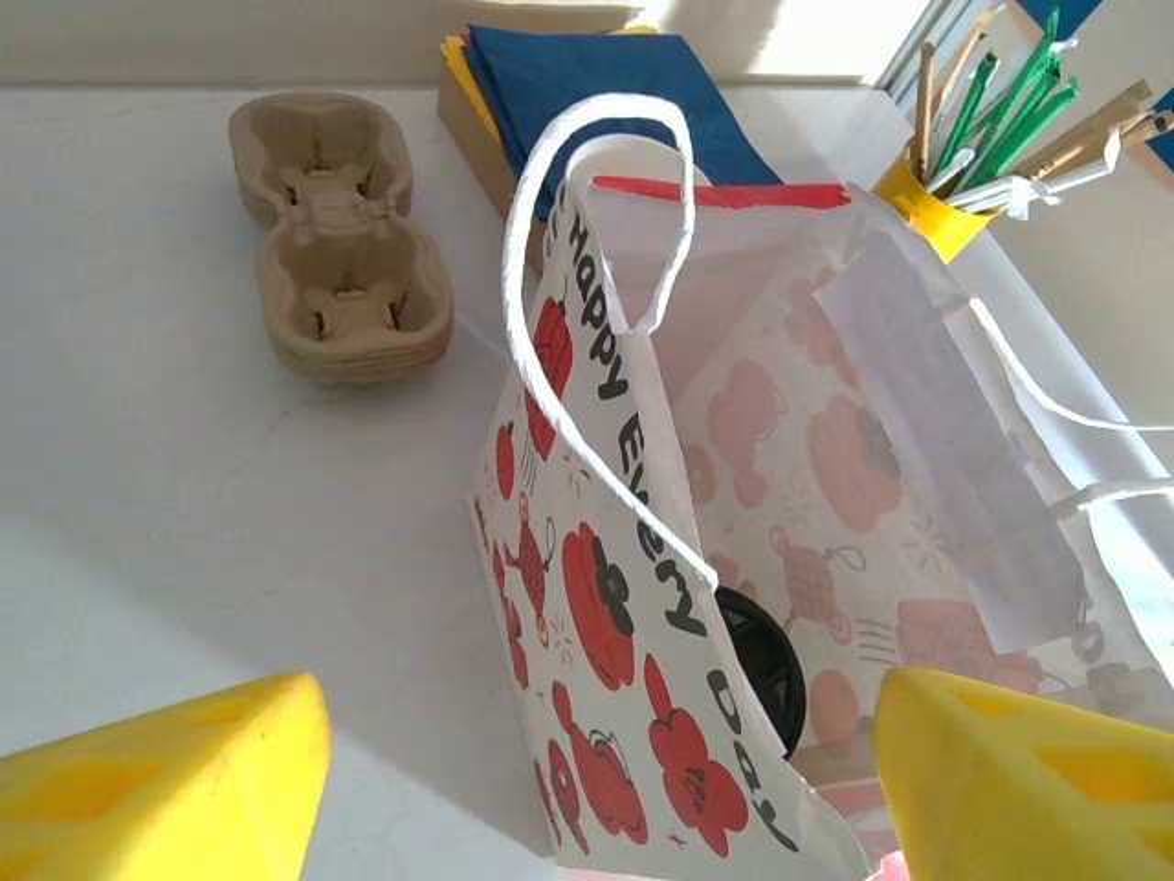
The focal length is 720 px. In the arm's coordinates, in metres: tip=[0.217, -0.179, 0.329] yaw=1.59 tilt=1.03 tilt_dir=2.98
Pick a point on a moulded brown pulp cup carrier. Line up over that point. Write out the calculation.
Moulded brown pulp cup carrier: at (353, 279)
Spot straight below the gripper: (415, 837)
Offset right in the image ~ -0.080 m
Offset up in the image ~ 0.308 m
Image right, in the arm's axes = (cos(yaw), sin(yaw)) = (cos(1.59), sin(1.59)) = (-0.019, 1.000)
Image up, in the arm's axes = (-sin(yaw), cos(yaw)) = (-1.000, -0.019)
Move = offset right * image right + offset up * image up = -0.080 * (-0.019, 1.000) + 0.308 * (-1.000, -0.019) = (-0.306, -0.086) m
Target = tip + move = (0.217, -0.179) + (-0.306, -0.086) = (-0.089, -0.265) m
Length of the move = sqrt((-0.306)**2 + (-0.086)**2) = 0.318 m
Already lined up (within 0.02 m)? 0.318 >= 0.02, so no
